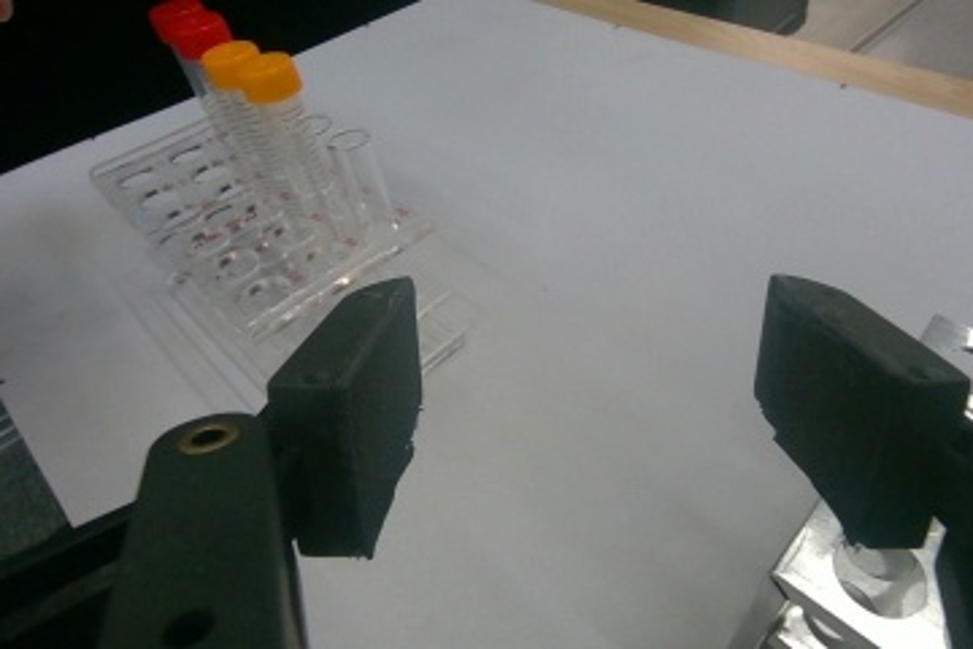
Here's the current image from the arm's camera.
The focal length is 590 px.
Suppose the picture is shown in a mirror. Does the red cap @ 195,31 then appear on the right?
Yes

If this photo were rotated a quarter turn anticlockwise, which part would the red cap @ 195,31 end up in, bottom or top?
Bottom

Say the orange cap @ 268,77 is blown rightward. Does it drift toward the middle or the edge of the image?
The middle

